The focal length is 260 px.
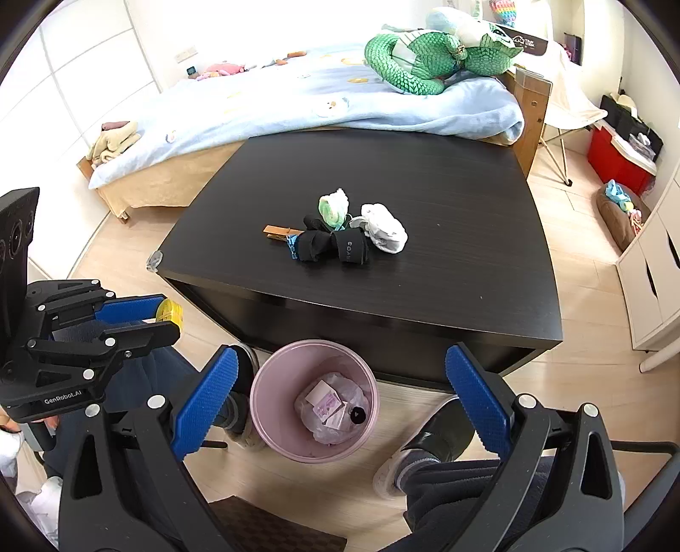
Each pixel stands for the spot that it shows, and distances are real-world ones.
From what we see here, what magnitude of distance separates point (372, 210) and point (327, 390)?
0.410 metres

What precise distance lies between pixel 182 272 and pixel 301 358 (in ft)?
0.852

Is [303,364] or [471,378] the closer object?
[471,378]

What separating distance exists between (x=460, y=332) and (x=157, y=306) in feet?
0.857

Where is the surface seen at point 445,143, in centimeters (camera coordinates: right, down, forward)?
(19.3, -24.0, 40.7)

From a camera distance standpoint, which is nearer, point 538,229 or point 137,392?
point 137,392

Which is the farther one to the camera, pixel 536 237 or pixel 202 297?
pixel 202 297

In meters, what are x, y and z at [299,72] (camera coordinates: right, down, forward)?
(-0.167, -0.856, 0.850)

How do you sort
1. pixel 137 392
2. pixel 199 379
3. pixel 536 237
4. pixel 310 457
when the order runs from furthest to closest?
pixel 310 457 > pixel 536 237 > pixel 137 392 > pixel 199 379

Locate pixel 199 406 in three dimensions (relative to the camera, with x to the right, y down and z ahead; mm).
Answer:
(-48, 45, 72)

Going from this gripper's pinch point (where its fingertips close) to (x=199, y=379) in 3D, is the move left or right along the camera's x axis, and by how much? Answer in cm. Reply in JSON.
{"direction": "left", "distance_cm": 5.2}

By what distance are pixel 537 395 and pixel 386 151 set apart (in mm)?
657

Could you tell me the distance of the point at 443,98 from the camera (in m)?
0.417

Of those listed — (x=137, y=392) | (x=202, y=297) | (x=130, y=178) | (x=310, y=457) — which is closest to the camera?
(x=137, y=392)

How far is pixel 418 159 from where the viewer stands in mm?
386

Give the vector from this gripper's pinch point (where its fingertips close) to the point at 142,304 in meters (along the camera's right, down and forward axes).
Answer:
(-0.139, -0.016, 0.016)

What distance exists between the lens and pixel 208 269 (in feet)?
1.057

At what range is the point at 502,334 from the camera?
0.215 meters

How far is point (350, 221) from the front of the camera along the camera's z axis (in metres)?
0.325

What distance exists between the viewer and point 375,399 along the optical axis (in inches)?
14.02

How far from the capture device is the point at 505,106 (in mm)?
334

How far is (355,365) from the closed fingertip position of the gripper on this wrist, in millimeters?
313

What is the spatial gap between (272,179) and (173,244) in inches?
7.94

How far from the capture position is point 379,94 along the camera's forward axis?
45.7 centimetres

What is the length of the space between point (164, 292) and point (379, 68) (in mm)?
994

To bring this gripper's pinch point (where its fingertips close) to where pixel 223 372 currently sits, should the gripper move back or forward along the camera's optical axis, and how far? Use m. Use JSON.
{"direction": "back", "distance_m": 0.035}

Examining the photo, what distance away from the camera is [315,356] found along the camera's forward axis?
0.469 m
